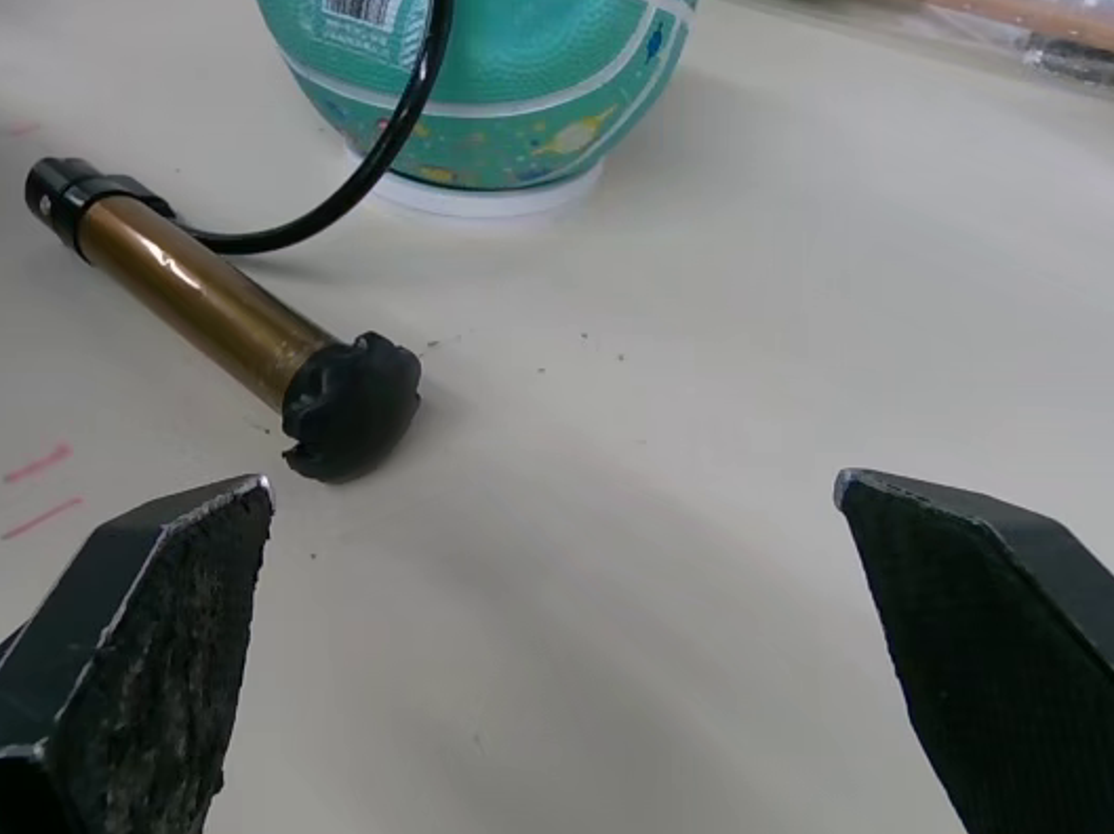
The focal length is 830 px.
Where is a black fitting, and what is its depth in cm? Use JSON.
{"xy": [348, 405], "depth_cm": 22.5}
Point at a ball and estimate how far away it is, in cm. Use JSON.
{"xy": [569, 36], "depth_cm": 26.7}
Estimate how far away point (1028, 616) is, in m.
0.068
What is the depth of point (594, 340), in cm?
28.8
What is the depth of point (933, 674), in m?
0.082
